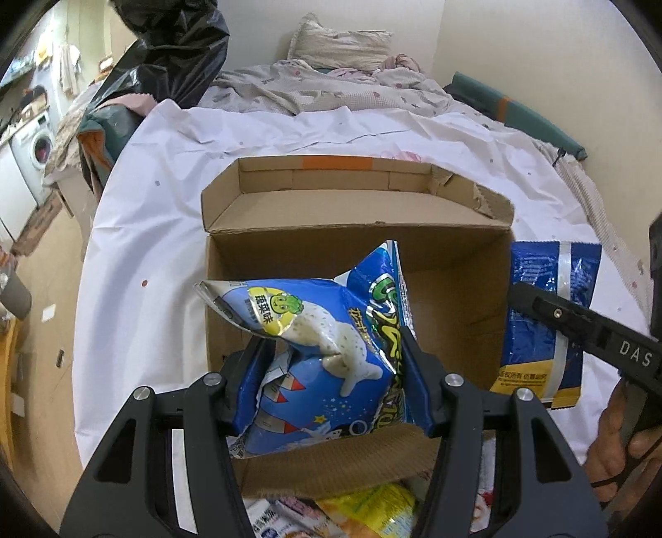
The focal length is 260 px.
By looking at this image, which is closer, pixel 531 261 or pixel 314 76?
pixel 531 261

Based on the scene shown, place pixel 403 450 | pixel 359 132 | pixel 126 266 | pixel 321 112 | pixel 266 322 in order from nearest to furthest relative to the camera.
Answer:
1. pixel 266 322
2. pixel 403 450
3. pixel 126 266
4. pixel 359 132
5. pixel 321 112

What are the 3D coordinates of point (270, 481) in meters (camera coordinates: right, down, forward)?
(-0.044, 0.152, 0.128)

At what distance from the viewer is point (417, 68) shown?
1.08 meters

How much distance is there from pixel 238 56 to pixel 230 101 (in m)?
0.74

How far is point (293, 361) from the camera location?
0.271 feet

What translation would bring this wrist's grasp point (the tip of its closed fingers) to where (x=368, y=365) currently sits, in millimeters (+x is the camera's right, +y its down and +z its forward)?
(13, 0, -47)

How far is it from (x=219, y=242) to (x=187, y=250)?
0.19 meters

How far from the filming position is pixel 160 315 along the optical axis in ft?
0.82

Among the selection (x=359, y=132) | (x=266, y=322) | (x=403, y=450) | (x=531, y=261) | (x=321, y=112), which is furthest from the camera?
(x=321, y=112)

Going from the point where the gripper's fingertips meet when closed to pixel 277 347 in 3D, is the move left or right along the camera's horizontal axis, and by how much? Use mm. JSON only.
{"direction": "left", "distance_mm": 22}

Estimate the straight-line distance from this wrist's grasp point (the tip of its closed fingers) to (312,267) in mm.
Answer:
111

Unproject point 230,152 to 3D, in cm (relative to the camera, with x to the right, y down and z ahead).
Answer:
(-21.3, -23.6, 46.6)

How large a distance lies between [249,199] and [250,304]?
0.21 metres

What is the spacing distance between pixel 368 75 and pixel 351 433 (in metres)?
1.46

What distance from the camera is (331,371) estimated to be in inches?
3.13

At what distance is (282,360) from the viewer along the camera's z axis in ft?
0.28

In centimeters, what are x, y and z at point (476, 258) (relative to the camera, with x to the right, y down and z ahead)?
(17.5, -0.9, 27.6)

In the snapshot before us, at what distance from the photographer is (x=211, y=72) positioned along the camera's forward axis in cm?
47.6

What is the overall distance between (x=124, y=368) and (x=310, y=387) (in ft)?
0.93

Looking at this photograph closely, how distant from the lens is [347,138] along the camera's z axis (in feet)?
1.95

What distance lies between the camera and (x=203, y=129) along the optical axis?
447 millimetres

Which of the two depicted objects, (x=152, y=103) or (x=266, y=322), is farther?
(x=152, y=103)

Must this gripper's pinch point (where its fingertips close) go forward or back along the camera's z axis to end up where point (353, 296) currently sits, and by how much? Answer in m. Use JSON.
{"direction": "back", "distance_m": 0.026}

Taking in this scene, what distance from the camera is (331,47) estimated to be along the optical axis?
3.321 feet

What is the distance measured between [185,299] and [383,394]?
0.27 m
